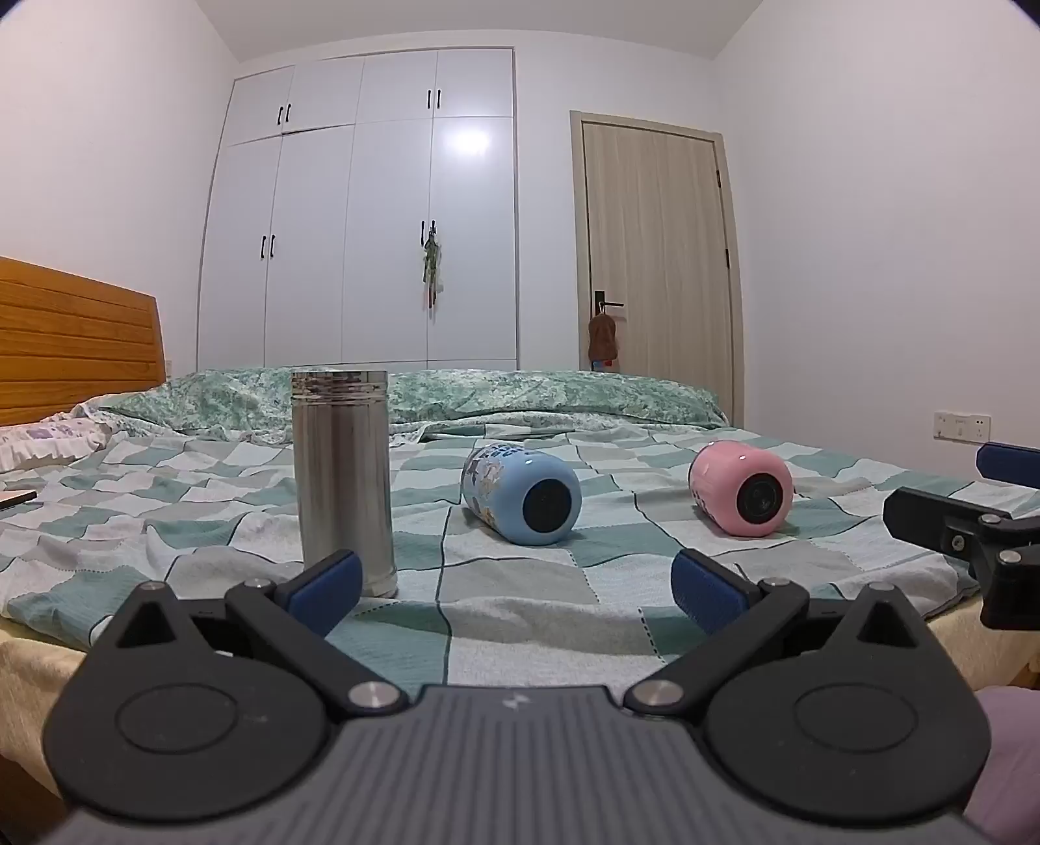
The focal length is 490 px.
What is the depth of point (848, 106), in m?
1.348
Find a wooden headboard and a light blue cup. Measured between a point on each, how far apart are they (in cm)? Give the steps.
Wooden headboard: at (110, 356), depth ≈ 138.8 cm
Light blue cup: at (525, 494), depth ≈ 39.7 cm
Difference in the image plane ≈ 166.8 cm
Depth difference = 138.8 − 39.7 = 99.1 cm
Distance = √(difference in the image plane² + depth difference²) = √(166.8² + 99.1²) = 194.0 cm
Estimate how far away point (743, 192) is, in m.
2.318
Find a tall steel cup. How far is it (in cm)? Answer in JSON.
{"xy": [341, 424], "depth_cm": 27.4}
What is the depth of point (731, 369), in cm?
249.6
